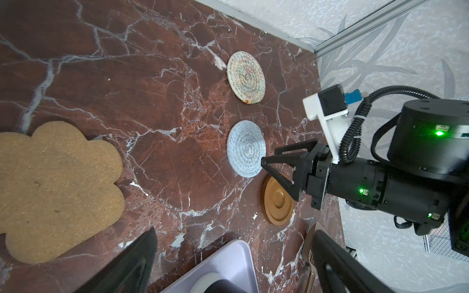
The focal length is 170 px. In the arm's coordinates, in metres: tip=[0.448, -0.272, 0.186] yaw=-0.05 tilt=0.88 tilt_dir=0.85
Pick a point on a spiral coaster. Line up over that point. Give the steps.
Spiral coaster: at (246, 143)
Spot straight below the gripper: (156, 205)
Error right in the picture ≈ 0.159 m
Error up in the picture ≈ 0.098 m
Picture right, in the arm's axes = (cos(yaw), sin(yaw)) = (cos(-0.05), sin(-0.05)) = (0.999, -0.050)
Picture up, in the arm's axes = (-sin(yaw), cos(yaw)) = (0.050, 0.999)
Move = error right * picture right + error up * picture up = 0.159 * (0.999, -0.050) + 0.098 * (0.050, 0.999) = (0.164, 0.090) m
Goal = tip + move = (0.448, -0.272) + (0.164, 0.090) = (0.612, -0.182) m
Distance to move = sqrt(0.164^2 + 0.090^2) = 0.187 m
Lined up already (within 0.02 m)? 0.187 >= 0.02, so no
